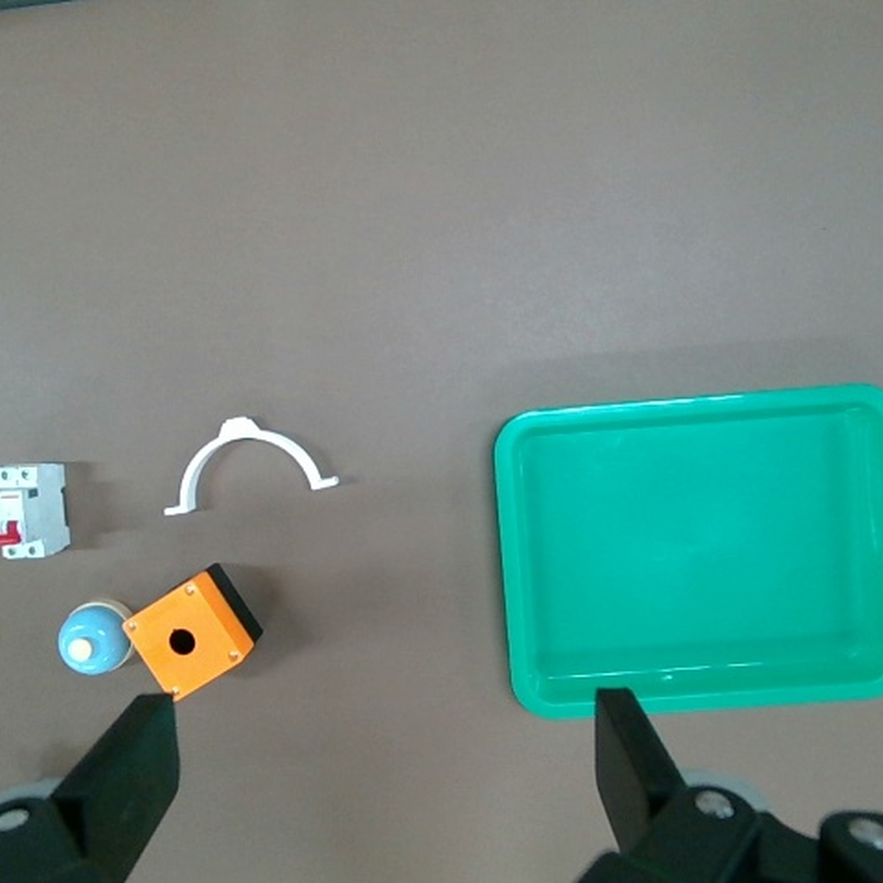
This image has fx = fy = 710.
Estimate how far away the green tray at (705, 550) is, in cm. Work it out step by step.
True span ≈ 26.0 cm
Opposite edges: (695, 398), (717, 706)
Span in pixels = √((717 − 695)² + (706 − 398)²) = 309 px
Distance = focal length × true span ÷ span in pixels = 710 × 26.0 ÷ 309 = 59.7 cm
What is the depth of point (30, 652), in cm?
64.2
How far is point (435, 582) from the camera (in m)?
0.623
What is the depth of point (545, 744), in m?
0.631
